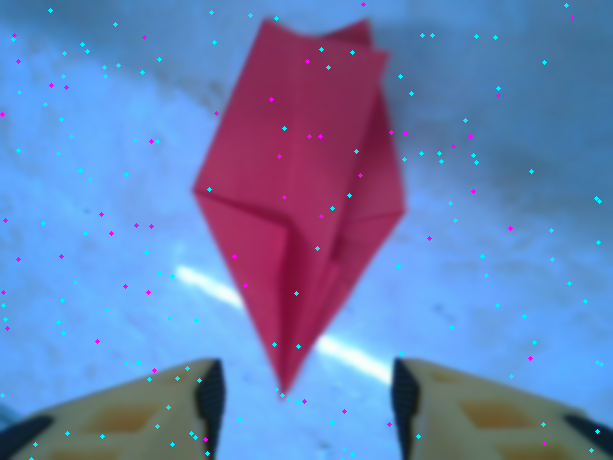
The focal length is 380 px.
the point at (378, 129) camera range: 19.7 centimeters
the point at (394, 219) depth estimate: 20.3 centimeters
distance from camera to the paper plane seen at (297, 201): 20.5 centimeters
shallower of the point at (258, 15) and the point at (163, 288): the point at (258, 15)
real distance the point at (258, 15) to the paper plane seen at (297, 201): 10.4 centimeters
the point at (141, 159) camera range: 23.4 centimeters
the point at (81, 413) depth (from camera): 6.5 centimeters
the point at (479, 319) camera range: 20.0 centimeters
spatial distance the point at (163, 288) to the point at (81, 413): 18.6 centimeters
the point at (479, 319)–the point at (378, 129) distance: 11.4 centimeters
